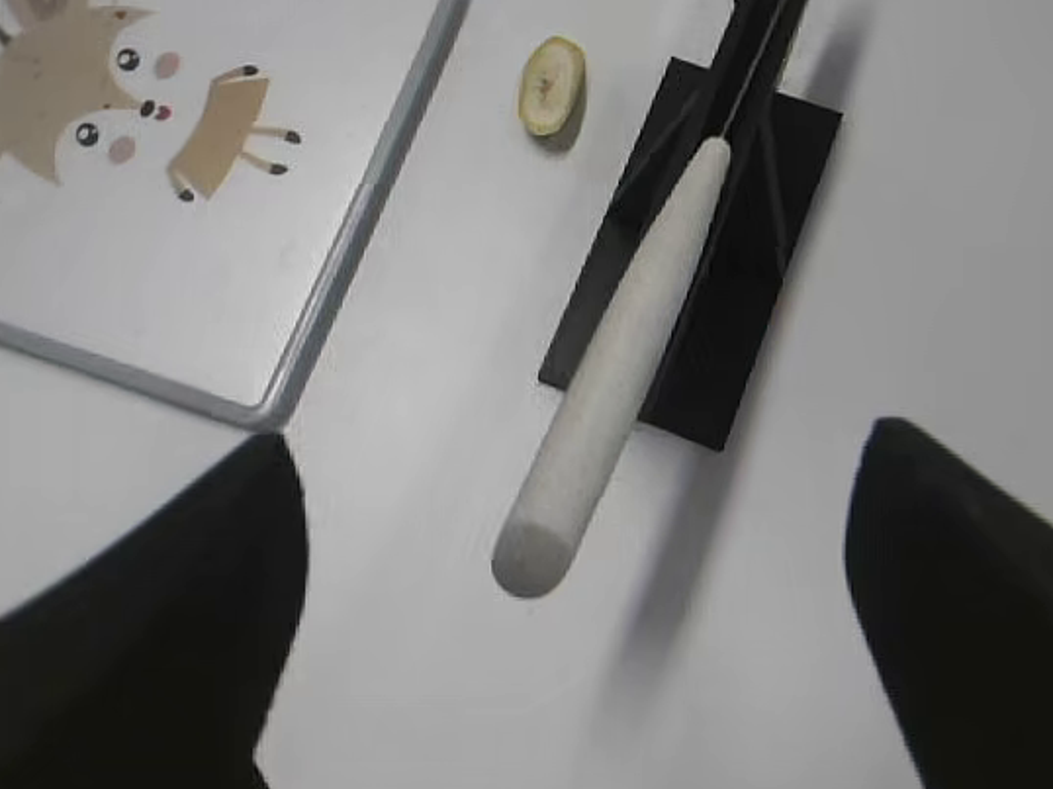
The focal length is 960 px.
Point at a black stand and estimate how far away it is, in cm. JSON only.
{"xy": [746, 280], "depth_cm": 39.6}
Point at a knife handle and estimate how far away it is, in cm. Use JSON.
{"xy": [576, 459], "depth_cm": 22.9}
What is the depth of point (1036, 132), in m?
0.418
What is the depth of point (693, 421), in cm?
38.1
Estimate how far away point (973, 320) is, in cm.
39.5
